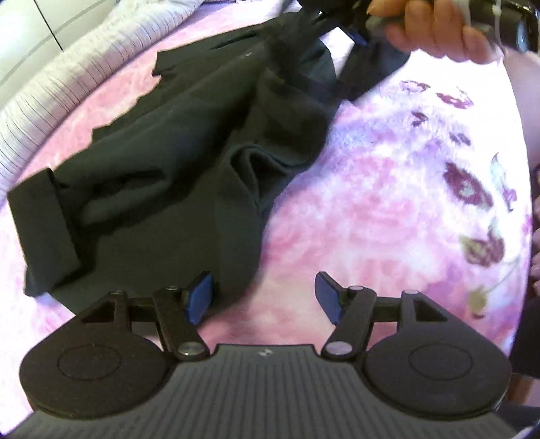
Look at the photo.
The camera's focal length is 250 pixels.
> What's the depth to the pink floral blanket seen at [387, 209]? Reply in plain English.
I'd say 7.4 in.
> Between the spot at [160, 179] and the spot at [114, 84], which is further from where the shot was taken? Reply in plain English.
The spot at [114, 84] sits farther back.
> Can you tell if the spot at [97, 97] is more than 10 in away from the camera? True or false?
true
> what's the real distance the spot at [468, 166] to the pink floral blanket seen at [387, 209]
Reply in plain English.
It comes to 4.8 in.
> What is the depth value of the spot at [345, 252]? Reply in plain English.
7.0 in, roughly.
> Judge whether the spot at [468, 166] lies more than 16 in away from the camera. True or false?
false
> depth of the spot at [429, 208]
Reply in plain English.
That's 7.1 in.
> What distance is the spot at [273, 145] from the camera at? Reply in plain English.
Looks like 8.1 in.
